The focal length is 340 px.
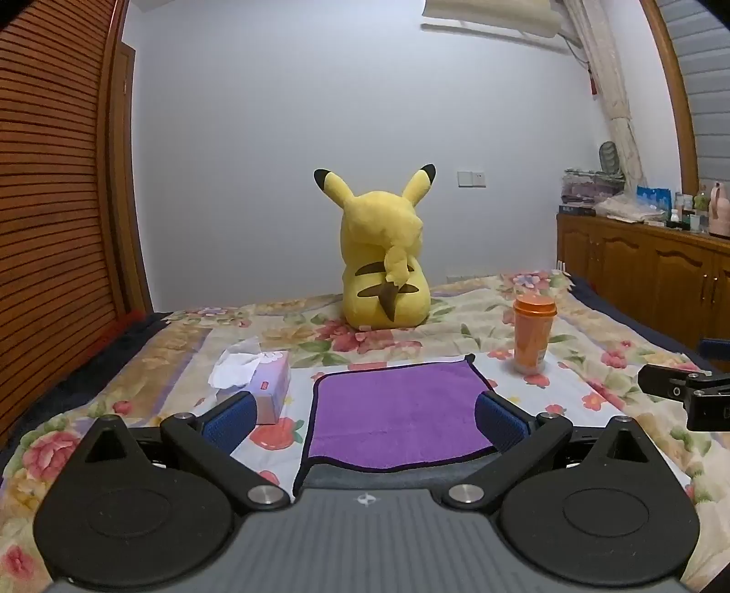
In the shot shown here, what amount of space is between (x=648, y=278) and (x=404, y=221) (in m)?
1.238

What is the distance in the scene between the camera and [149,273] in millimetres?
1761

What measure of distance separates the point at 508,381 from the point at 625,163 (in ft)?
5.718

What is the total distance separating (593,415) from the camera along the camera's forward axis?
0.420 meters

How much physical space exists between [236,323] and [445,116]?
5.132ft

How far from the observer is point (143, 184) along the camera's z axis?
1.586 meters

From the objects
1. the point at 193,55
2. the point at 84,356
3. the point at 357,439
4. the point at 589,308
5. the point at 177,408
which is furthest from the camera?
the point at 193,55

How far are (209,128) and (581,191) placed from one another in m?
2.153

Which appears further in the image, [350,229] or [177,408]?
[350,229]

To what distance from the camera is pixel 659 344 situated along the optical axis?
618mm

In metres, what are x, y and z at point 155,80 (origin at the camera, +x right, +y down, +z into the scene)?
(-1.294, -1.430, 1.376)

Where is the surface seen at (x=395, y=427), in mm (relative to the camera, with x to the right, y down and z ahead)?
(38, 156, 457)

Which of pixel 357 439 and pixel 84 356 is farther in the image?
pixel 84 356

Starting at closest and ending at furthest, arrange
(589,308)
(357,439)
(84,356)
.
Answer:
(357,439), (84,356), (589,308)

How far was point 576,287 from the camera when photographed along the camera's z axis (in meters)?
1.034

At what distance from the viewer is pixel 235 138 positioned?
62.19 inches

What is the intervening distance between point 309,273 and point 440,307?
3.397ft

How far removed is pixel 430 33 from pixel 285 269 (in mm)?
1668

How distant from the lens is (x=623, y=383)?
0.502m

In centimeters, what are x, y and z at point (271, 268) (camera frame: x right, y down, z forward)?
(-54.4, -26.2, 183.4)

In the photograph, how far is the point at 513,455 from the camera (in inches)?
2.88

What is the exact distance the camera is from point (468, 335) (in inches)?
31.22

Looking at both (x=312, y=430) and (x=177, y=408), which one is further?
(x=177, y=408)
